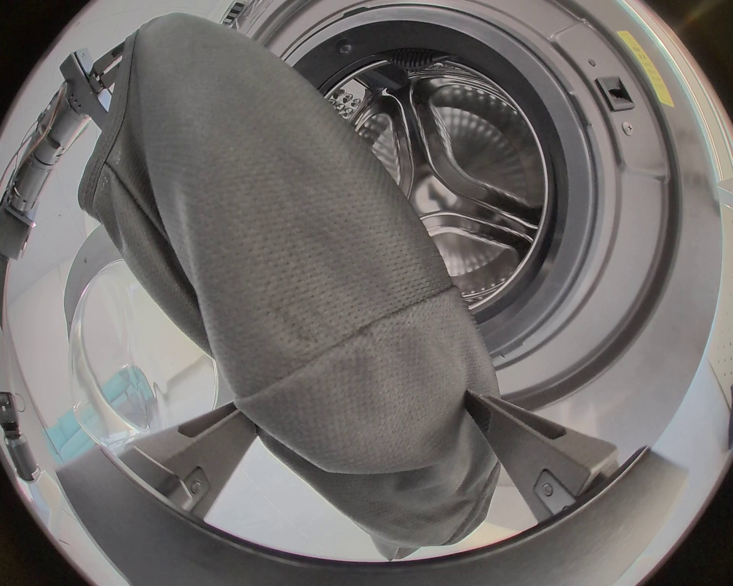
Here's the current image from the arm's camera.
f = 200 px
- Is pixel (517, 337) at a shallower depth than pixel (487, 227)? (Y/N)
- Y.
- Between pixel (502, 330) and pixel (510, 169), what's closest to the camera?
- Pixel (502, 330).
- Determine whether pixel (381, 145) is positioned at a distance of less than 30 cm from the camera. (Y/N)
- N.
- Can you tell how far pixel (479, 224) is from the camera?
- 34.3 cm.
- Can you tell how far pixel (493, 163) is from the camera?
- 28.8 cm.
